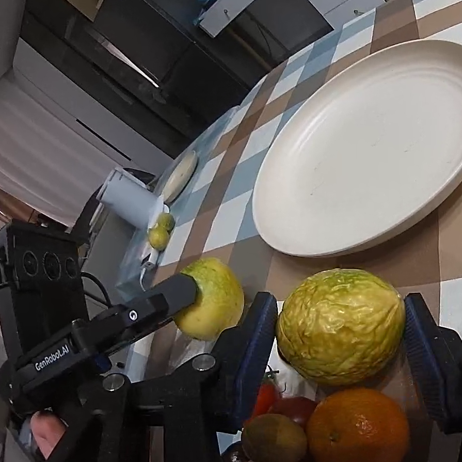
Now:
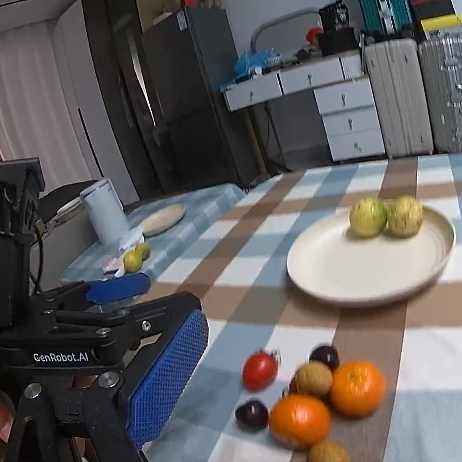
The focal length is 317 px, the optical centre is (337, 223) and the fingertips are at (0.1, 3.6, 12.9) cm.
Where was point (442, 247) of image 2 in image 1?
out of view
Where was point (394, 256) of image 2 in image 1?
[405, 134]
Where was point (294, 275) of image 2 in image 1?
[266, 218]
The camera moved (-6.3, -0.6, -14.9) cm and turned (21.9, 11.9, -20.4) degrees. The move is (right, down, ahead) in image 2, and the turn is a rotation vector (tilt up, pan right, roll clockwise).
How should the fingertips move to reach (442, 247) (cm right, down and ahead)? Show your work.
In image 1: out of view, so can't triangulate
Depth ≈ 36.3 cm
Right of the camera ≈ 12.5 cm
Down from the camera ≈ 2.8 cm
Offset = (right, down, depth) − fingertips = (12.5, 2.8, 36.3) − (0.1, 3.6, 12.9) = (12.4, -0.8, 23.4) cm
Between the fingers? no
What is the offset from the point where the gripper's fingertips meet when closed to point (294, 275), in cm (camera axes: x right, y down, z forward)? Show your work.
In image 1: (266, 218)
Lens distortion: small
Without the rotation = (266, 218) rotated by (-21.9, -11.9, 20.4) degrees = (171, 305)
Disparity in x = 171 − 294 = -123 px
Pixels from centre = 171 − 337 = -166 px
Depth = (focal length × move right − pixels from centre × move ahead) ÷ disparity = (317 × (-6.3) − (-166) × (-14.9)) ÷ (-123) = (-1997.1 − 2473.4) ÷ (-123) = -4470.5 ÷ (-123) = 36.3 cm
Right of the camera ≈ -5.0 cm
Down from the camera ≈ 6.1 cm
Offset = (right, down, depth) − fingertips = (-5.0, 6.1, 36.3) − (0.1, 3.6, 12.9) = (-5.1, 2.5, 23.4) cm
Between the fingers? no
